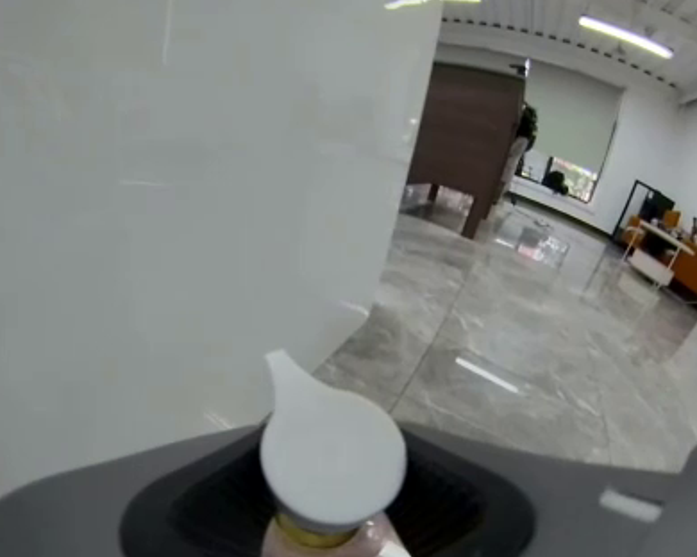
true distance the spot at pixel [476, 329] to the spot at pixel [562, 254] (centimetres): 143.0
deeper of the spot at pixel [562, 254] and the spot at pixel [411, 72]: spot at pixel [562, 254]
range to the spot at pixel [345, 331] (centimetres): 46.4
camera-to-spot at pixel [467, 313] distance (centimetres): 64.4
